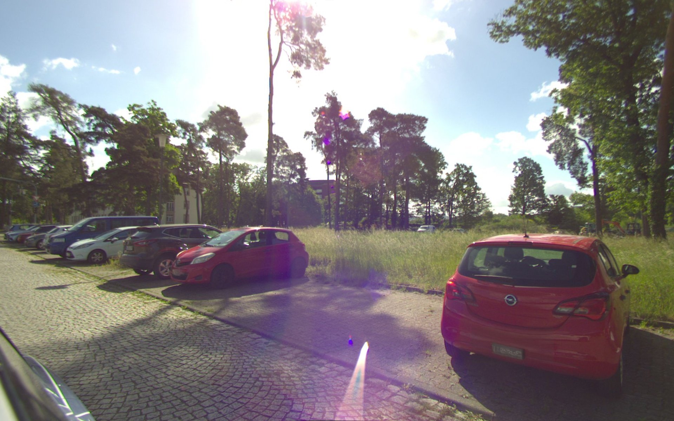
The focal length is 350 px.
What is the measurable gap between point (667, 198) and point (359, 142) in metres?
36.6

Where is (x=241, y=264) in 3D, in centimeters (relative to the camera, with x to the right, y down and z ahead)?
(-230, 135, 892)

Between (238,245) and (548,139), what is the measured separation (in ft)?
148

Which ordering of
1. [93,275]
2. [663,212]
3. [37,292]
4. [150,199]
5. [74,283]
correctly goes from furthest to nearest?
[150,199]
[663,212]
[93,275]
[74,283]
[37,292]

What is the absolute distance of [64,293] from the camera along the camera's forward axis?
8427mm

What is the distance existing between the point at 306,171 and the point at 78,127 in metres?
41.0

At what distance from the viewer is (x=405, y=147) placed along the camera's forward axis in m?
52.0

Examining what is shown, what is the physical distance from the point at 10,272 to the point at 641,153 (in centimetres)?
3291

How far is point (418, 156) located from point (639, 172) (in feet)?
91.1

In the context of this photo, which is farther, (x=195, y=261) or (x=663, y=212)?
(x=663, y=212)

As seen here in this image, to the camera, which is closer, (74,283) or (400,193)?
(74,283)

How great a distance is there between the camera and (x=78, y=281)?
10.9 meters

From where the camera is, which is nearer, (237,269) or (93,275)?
(237,269)

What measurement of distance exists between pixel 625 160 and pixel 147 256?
85.5ft

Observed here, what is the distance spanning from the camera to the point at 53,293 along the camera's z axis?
8.24 m

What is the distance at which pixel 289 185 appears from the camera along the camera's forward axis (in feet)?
244

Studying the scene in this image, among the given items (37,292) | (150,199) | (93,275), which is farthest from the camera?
(150,199)

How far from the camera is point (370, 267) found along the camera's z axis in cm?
993

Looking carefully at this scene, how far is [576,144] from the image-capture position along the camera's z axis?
4091 cm

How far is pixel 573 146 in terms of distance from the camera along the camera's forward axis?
134 feet

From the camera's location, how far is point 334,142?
5758 cm

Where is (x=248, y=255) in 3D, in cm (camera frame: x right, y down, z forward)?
(-217, 118, 912)

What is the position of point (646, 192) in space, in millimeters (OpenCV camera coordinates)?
(20264, -1068, 22579)
